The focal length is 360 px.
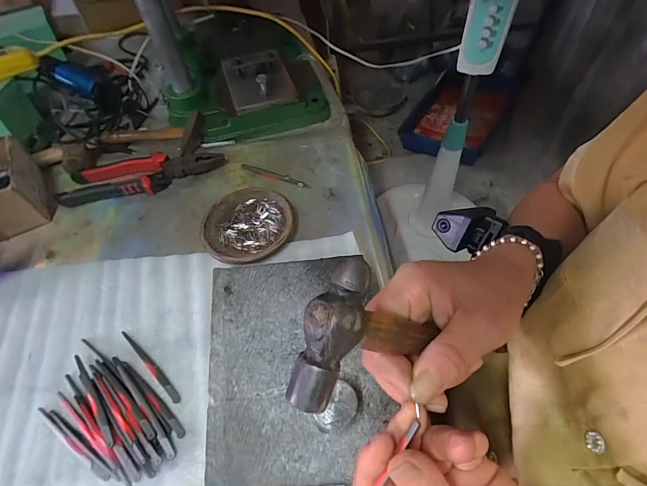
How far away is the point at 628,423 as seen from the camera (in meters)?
0.203

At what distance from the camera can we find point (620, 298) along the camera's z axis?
0.208 metres

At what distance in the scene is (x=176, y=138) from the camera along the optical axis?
1.876 ft

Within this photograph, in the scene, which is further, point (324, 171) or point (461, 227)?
point (324, 171)

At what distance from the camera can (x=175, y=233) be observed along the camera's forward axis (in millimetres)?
477

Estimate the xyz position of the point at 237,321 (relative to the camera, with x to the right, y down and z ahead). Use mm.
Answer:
(-79, 71, 331)

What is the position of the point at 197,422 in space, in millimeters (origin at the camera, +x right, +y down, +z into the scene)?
(-116, 164, 332)

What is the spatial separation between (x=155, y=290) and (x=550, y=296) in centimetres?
39.2

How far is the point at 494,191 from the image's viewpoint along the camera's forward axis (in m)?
1.162

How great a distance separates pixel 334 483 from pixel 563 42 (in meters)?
1.106

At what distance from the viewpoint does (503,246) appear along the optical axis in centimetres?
27.0

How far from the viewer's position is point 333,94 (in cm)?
65.5

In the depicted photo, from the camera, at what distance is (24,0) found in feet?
2.321

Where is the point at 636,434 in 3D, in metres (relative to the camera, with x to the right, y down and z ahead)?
(0.172, 0.105, 0.199)

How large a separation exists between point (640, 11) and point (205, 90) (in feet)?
2.849

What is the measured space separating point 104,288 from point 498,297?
1.368 ft

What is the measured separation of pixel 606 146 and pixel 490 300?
0.185m

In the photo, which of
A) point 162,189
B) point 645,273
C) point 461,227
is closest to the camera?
point 645,273

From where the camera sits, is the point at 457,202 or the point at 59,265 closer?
the point at 59,265

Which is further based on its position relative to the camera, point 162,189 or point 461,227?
point 162,189

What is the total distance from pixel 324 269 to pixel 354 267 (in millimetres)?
211

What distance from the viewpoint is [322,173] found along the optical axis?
517 millimetres

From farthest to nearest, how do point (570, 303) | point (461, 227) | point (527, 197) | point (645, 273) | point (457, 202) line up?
1. point (457, 202)
2. point (527, 197)
3. point (461, 227)
4. point (570, 303)
5. point (645, 273)
